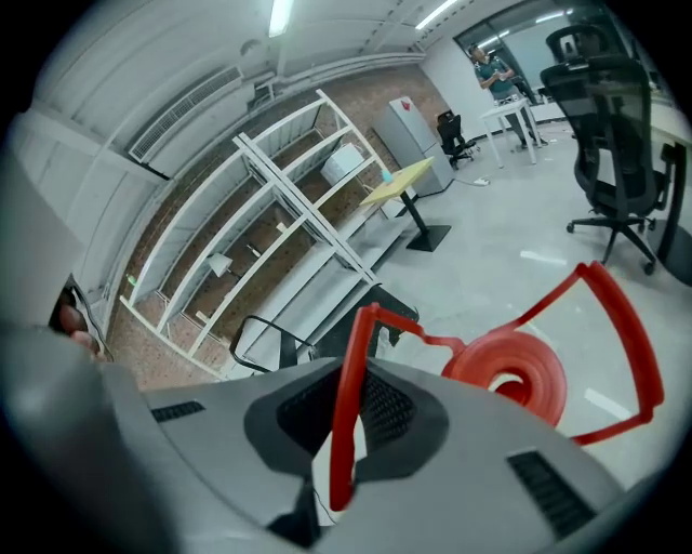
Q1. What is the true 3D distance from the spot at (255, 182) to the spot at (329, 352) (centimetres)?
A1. Somewhere around 207.8 centimetres.

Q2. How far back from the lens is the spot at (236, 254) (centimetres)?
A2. The depth is 177.6 centimetres.

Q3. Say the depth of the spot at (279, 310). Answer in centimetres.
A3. 150.8 centimetres, roughly.

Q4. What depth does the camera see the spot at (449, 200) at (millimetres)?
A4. Looks like 1908 millimetres.

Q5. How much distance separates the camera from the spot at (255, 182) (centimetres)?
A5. Depth: 167.6 centimetres.

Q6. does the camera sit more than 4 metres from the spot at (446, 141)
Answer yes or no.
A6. No

